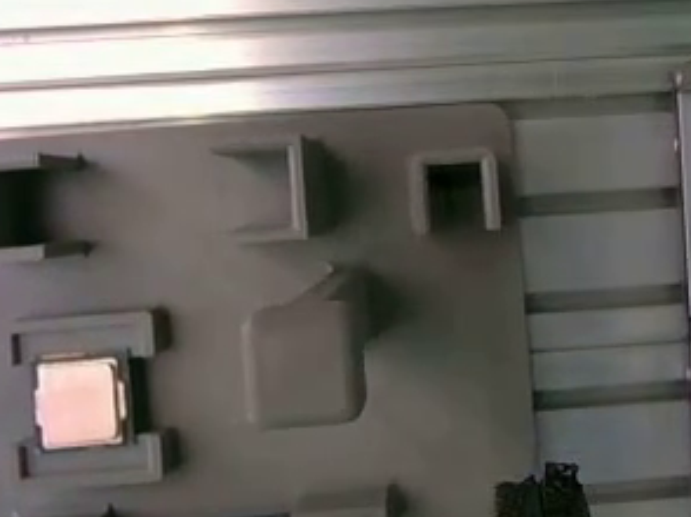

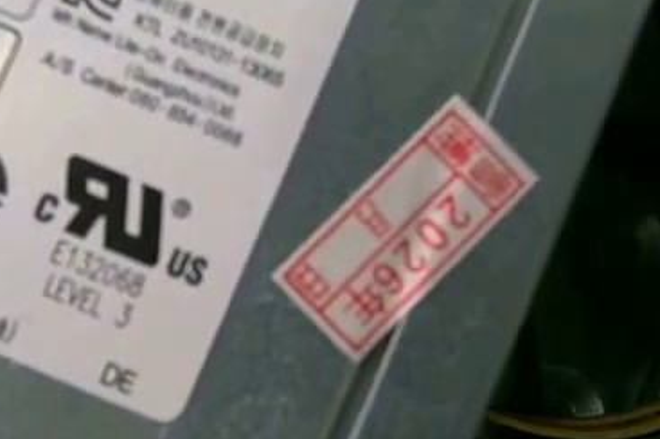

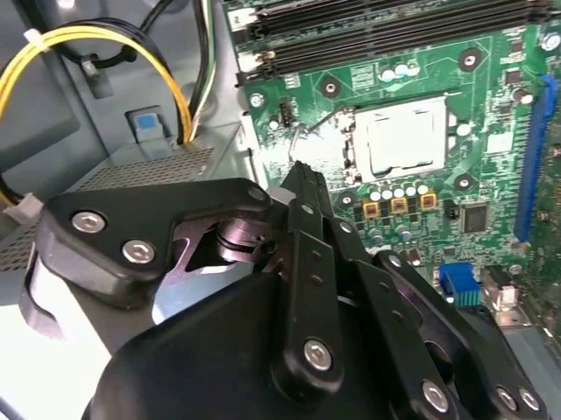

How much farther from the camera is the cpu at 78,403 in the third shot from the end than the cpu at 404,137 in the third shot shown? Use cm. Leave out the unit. 14.7
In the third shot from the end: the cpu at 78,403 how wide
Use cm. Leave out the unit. 3.4
